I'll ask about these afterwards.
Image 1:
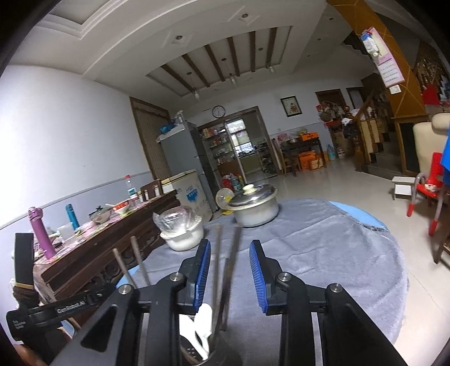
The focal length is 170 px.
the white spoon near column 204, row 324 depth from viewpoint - 0.17 metres
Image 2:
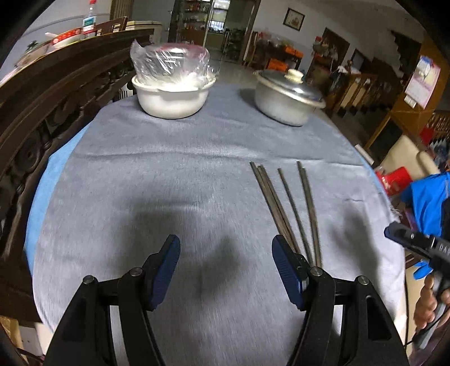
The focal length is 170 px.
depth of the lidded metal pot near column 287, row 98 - 0.35 metres
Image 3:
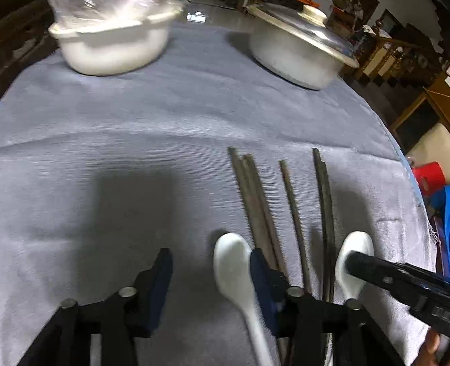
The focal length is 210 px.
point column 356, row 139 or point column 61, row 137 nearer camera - Point column 61, row 137
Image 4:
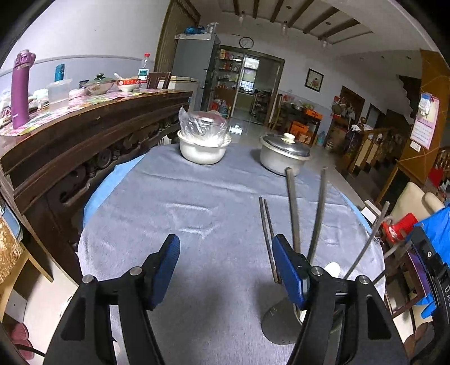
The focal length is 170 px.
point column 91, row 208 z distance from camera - 0.30 metres
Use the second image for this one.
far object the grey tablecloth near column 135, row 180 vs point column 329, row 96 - Point column 329, row 96
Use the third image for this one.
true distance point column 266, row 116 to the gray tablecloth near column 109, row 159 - 0.18 metres
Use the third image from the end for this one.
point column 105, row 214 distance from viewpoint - 0.18 metres
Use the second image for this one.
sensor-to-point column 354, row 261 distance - 0.22 metres
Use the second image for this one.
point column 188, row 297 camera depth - 0.16 metres
